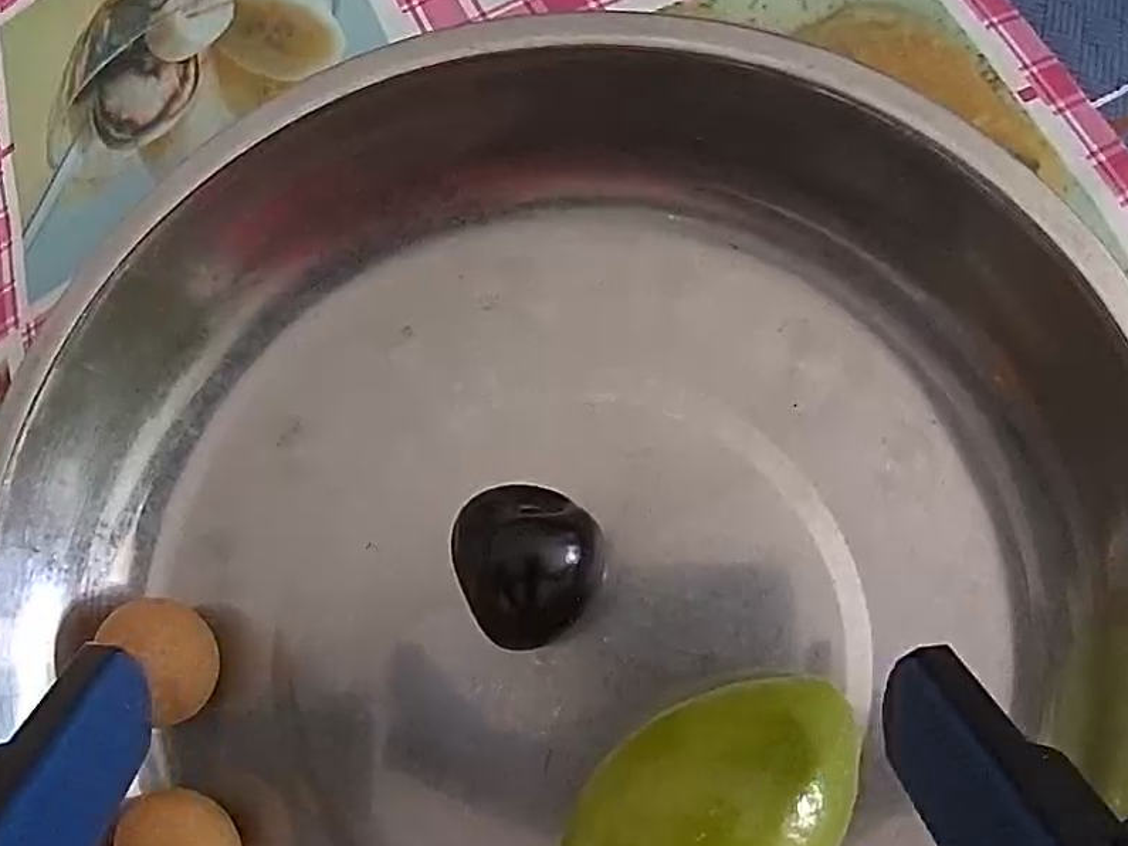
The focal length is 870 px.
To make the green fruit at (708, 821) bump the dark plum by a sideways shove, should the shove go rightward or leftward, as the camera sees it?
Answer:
leftward
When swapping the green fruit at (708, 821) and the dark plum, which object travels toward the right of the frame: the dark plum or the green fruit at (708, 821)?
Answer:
the dark plum
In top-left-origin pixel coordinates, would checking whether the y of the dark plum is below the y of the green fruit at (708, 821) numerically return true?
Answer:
yes
